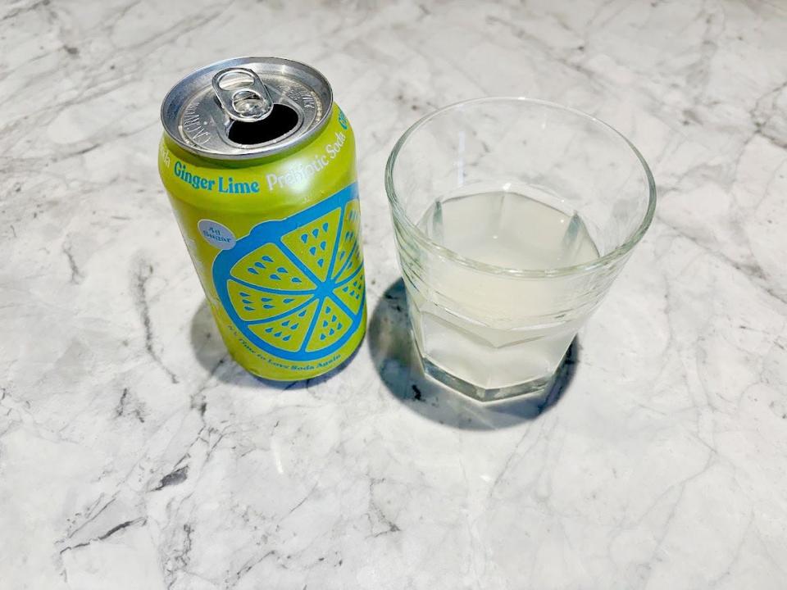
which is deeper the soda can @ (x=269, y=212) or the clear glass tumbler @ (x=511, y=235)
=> clear glass tumbler
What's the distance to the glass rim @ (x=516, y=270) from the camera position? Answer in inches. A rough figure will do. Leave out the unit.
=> 13
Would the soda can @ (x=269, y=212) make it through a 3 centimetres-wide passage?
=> No
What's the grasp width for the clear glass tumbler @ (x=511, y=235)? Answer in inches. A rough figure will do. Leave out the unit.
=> 4
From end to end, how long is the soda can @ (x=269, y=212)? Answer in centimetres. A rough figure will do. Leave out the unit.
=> 11
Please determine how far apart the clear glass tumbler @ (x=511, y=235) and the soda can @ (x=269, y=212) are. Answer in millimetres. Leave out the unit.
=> 123
